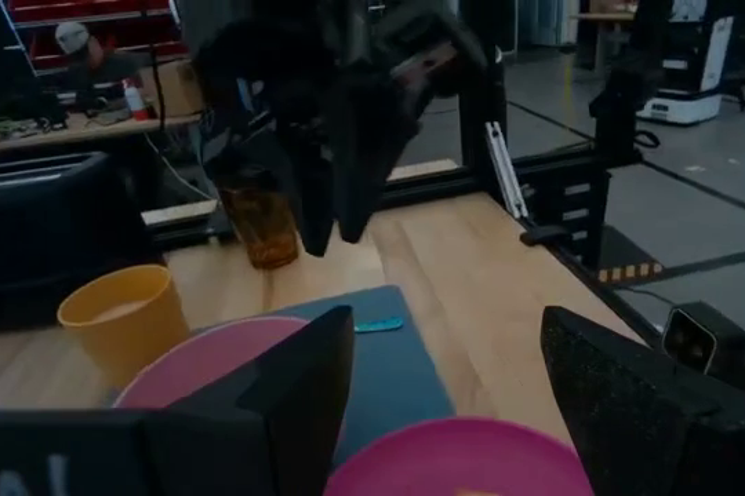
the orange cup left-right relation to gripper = Left
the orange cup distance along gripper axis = 19 centimetres
